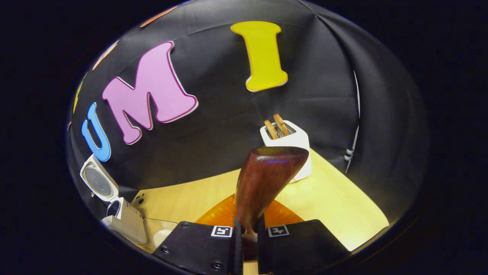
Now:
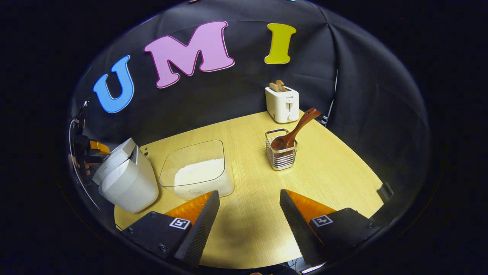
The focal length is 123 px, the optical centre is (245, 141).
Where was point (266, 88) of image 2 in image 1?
[261, 129]
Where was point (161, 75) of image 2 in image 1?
[123, 129]
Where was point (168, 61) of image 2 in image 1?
[124, 112]
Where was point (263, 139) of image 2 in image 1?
hidden
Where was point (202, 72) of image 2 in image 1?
[162, 123]
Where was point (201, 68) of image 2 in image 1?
[158, 117]
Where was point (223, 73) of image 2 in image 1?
[193, 118]
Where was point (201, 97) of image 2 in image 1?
[175, 153]
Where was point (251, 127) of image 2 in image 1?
hidden
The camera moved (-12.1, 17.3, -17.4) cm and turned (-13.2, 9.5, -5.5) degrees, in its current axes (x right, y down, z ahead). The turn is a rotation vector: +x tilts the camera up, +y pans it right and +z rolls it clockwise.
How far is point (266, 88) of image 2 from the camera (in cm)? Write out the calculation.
Same point in image 1: (261, 129)
Lens distortion: too large to triangulate
Depth ≈ 60.7 cm
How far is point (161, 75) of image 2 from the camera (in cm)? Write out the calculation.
Same point in image 1: (123, 129)
Lens distortion: too large to triangulate
Depth ≈ 36.1 cm
